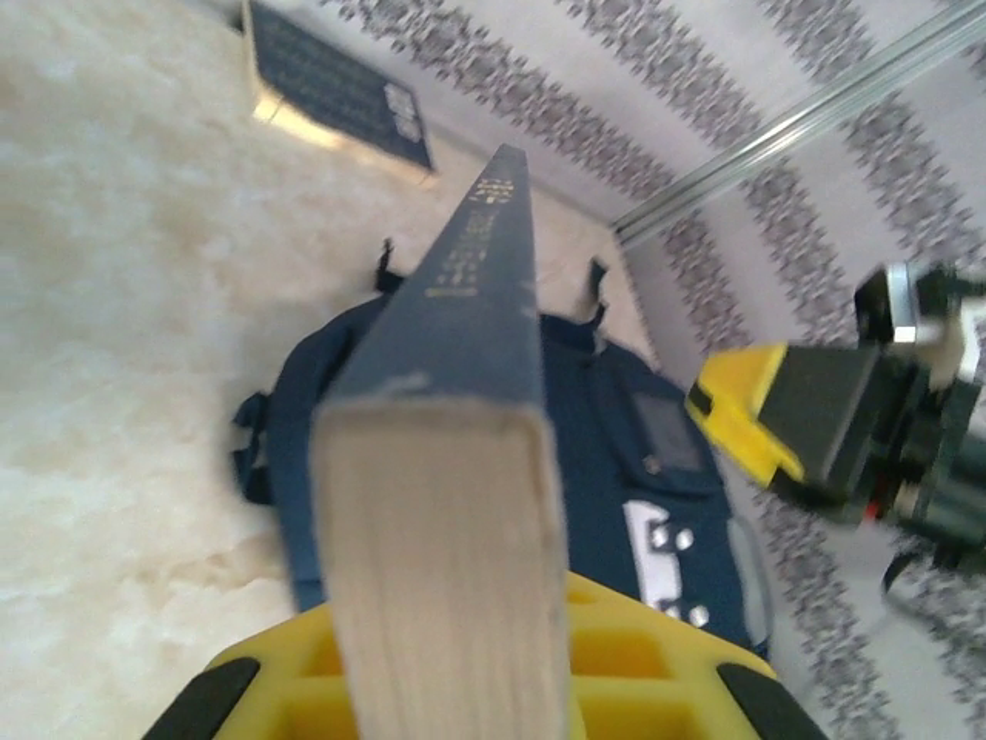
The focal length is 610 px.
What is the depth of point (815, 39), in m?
0.684
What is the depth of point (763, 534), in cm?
77.0
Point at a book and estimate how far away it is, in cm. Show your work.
Position in the image: (439, 528)
Edge pixels: (312, 465), (551, 441)
Span in the image = sqrt((551 - 312)^2 + (465 - 441)^2) = 240 px
Real span ≈ 1.7 cm
Depth = focal length * real span / span in the image = 610 * 1.7 / 240 = 4.3 cm
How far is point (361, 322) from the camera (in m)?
0.382
